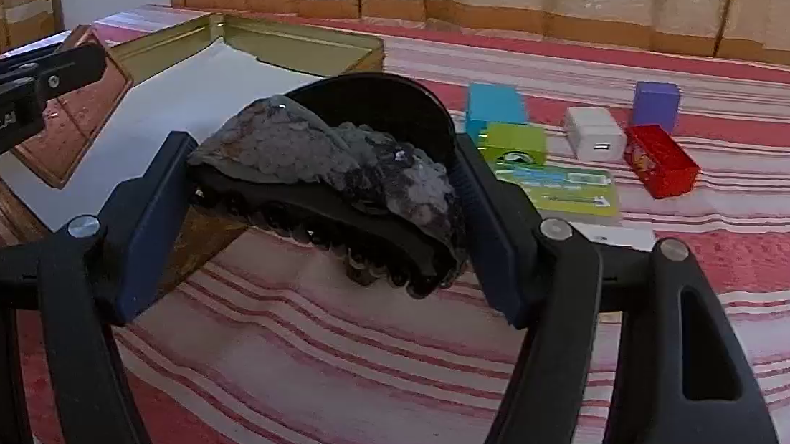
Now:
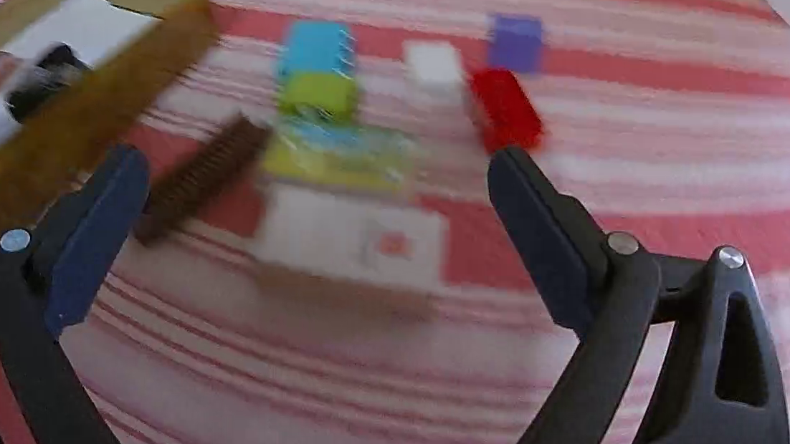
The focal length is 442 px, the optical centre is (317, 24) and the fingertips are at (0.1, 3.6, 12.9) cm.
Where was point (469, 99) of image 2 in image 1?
[628, 151]
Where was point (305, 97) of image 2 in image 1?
[507, 143]
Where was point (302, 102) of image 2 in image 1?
[506, 148]
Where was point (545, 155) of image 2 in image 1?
[696, 195]
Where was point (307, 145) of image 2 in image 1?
[521, 183]
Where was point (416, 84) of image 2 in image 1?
[580, 139]
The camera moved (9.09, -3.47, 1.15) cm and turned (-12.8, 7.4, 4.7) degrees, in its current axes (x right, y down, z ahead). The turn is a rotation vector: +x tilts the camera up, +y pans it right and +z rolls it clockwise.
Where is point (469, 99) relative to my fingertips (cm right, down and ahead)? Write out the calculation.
Same point in image 1: (628, 151)
Lens distortion: too large to triangulate
Depth: about 26.8 cm
Right of the camera: about 9.7 cm
Down from the camera: about 4.8 cm
Offset = (right, down, depth) - fingertips = (9.7, 4.8, 26.8) - (0.1, 3.6, 12.9) = (9.6, 1.2, 13.9) cm
Between the fingers? no
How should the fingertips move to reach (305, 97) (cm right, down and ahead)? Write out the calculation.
Same point in image 1: (507, 143)
Lens distortion: too large to triangulate
Depth: about 25.0 cm
Right of the camera = (x - centre x) * depth / focal length = (305 - 317) * 25.0 / 442 = -0.7 cm
Down from the camera = (y - centre y) * depth / focal length = (97 - 24) * 25.0 / 442 = 4.1 cm
Offset = (right, down, depth) - fingertips = (-0.7, 4.1, 25.0) - (0.1, 3.6, 12.9) = (-0.8, 0.5, 12.1) cm
Between the fingers? no
